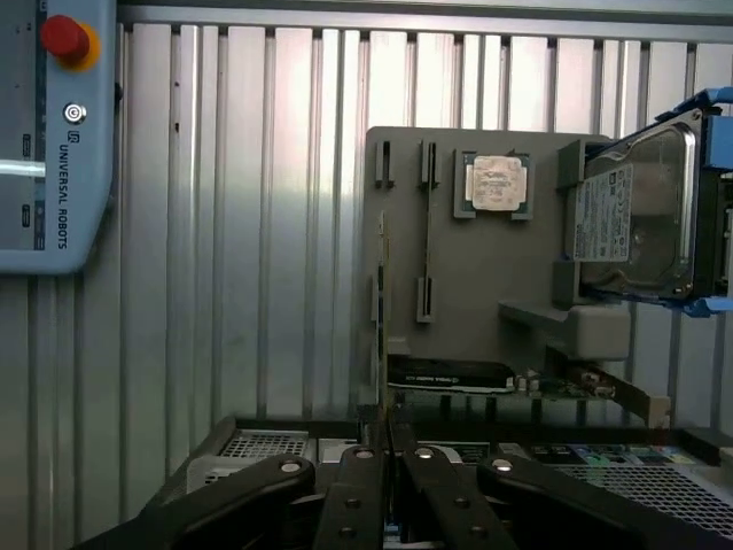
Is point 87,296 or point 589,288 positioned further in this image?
point 87,296

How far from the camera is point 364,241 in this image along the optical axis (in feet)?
1.248

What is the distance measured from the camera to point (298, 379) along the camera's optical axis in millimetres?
388

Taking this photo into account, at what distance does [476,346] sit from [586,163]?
0.546 feet

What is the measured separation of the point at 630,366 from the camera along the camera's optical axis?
1.284 ft

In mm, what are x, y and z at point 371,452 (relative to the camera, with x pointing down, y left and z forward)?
(44, -1, 111)

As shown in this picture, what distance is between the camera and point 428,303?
1.191 ft

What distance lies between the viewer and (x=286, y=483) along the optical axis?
0.093 meters

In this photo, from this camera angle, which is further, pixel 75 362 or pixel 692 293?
pixel 75 362

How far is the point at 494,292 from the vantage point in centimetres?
37.8

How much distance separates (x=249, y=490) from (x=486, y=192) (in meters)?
0.320

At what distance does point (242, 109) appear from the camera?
0.383 m

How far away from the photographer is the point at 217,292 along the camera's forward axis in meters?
0.385

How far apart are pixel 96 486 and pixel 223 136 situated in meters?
0.324

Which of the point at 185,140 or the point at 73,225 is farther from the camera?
the point at 185,140

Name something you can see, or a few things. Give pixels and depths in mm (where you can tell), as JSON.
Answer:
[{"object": "ram", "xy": [382, 297]}, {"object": "ribbed aluminium table", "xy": [252, 229], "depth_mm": 384}]

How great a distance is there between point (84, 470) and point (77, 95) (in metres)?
0.312

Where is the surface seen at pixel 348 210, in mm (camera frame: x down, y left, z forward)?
(-55, 16, 385)
